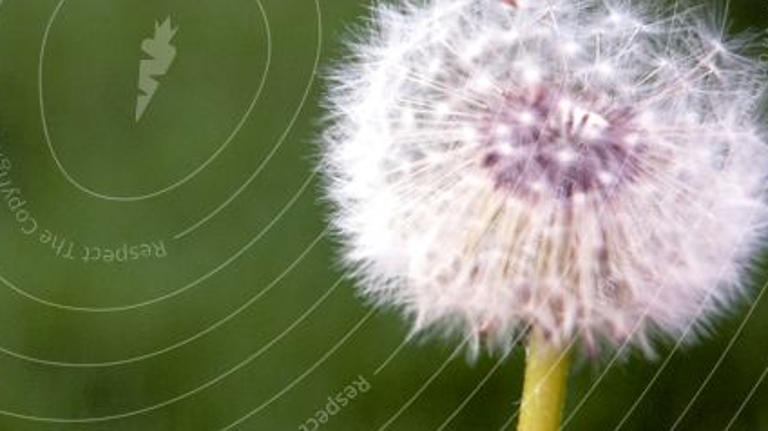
The picture puts the seed head center at x=556, y=143 at a depth of 252 millimetres.
Straight-line distance, the seed head center at x=556, y=143 to the spot at x=67, y=227: 78 millimetres.
The spot at x=692, y=375 and the spot at x=569, y=296 sit about 68 millimetres from each other.
In this image, the spot at x=692, y=375 is behind the spot at x=569, y=296 by roughly 62 millimetres.
The camera sees the spot at x=67, y=227 at a depth of 311 millimetres.
In camera coordinates, the spot at x=654, y=131 has a depth of 260 millimetres.
